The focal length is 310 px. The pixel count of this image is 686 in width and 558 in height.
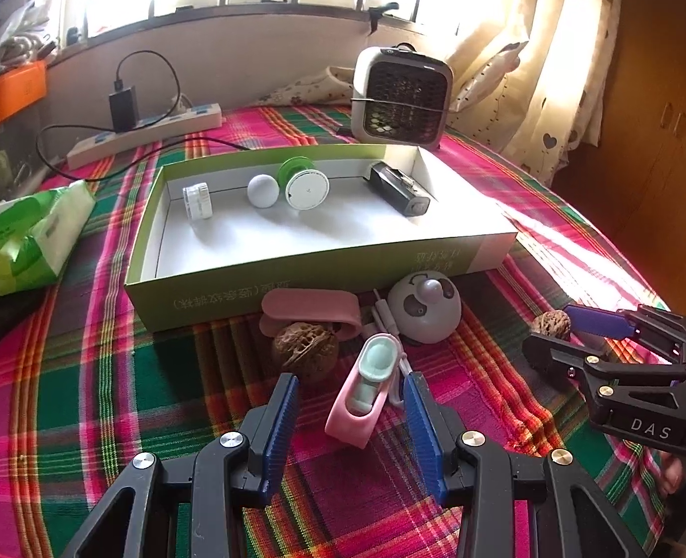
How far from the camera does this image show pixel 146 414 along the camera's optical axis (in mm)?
110

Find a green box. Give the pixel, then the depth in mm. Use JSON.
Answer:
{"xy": [301, 275], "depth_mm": 152}

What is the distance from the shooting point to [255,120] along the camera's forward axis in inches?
16.56

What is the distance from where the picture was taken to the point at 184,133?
367 mm

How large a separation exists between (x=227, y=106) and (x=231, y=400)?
57.3 centimetres

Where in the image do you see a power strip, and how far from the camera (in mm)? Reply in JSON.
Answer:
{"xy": [147, 134], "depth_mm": 338}

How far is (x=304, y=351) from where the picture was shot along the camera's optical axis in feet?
0.40

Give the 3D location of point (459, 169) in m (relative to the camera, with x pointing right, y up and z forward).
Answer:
(0.146, 0.142, 0.354)

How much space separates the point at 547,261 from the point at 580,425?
6.26 inches

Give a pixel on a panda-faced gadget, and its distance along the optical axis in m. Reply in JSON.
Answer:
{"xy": [425, 313], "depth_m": 0.153}

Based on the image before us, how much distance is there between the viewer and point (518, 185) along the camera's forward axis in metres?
0.36

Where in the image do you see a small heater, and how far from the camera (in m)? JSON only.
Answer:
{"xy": [403, 99], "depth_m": 0.313}

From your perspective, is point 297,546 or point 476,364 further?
point 476,364

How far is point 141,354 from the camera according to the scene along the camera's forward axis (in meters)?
0.13

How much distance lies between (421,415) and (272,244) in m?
0.15

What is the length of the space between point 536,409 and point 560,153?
3.105ft

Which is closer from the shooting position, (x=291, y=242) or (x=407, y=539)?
(x=407, y=539)

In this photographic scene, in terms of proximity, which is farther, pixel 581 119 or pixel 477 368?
pixel 581 119

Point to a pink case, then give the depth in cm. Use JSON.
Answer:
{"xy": [306, 308], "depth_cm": 13.8}

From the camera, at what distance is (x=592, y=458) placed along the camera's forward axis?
10.7 centimetres

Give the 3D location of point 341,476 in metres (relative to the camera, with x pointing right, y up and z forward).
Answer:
(-0.001, -0.079, 0.105)

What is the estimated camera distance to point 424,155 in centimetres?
27.2

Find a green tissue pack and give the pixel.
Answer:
(23,243)
